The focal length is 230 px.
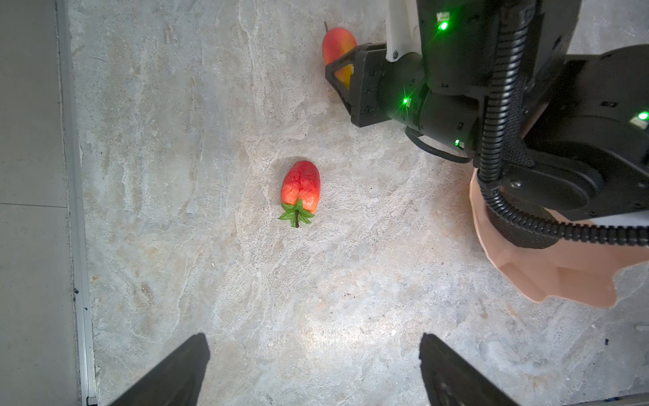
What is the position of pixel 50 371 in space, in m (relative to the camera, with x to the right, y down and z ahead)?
(-0.348, 0.196, 0.296)

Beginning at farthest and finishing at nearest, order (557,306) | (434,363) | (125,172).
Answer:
(557,306) → (125,172) → (434,363)

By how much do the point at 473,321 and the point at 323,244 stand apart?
0.796ft

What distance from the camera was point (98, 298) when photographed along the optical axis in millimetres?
302

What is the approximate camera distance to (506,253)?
0.314m

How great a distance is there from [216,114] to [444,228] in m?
0.357

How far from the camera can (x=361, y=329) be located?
12.56 inches

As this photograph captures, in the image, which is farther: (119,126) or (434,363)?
(119,126)

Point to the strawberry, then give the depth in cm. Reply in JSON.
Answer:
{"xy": [301, 187], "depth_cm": 27.3}

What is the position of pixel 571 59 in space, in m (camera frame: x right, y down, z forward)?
(0.156, -0.086, 0.139)

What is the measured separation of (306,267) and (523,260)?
11.92 inches

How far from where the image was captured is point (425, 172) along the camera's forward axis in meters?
0.330

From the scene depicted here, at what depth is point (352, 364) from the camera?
317mm

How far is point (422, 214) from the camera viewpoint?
0.328m

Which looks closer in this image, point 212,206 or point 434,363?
point 434,363

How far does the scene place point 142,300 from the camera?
0.998 ft

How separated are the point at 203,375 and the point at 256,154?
265 mm

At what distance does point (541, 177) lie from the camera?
127 mm
